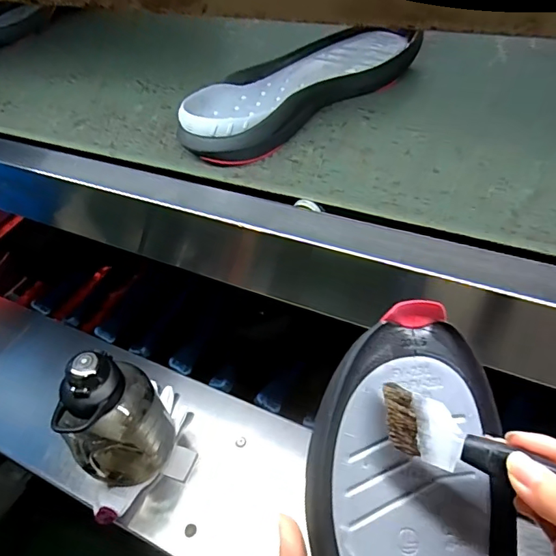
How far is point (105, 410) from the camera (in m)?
0.60
